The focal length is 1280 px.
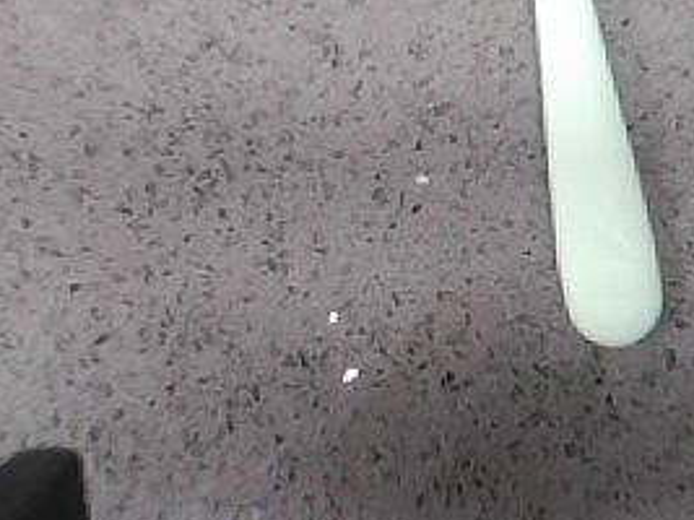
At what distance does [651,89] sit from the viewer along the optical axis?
29.1 cm

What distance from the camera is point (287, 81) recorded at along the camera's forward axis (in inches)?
11.80

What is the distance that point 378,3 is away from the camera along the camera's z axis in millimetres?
301

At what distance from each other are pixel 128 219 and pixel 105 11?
1.99 inches

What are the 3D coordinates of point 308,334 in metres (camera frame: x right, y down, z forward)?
(-0.008, 0.016, 0.288)

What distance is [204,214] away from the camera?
296 mm

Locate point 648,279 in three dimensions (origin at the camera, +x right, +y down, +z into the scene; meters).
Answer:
(0.066, 0.004, 0.275)

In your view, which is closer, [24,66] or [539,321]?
[539,321]

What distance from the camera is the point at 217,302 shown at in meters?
0.292

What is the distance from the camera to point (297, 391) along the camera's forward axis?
286mm

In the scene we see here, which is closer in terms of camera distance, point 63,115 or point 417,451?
point 417,451

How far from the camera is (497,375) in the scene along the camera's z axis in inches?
11.11

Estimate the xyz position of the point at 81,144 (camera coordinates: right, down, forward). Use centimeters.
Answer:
(-6.0, -2.7, 30.2)

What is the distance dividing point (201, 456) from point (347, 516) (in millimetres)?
34

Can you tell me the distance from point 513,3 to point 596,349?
83 millimetres

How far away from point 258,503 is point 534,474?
5.9cm

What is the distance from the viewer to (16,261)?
298 millimetres

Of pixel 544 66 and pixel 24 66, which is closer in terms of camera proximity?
pixel 544 66

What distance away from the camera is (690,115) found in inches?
11.37

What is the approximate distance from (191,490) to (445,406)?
57 mm

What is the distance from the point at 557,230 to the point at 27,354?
120 mm
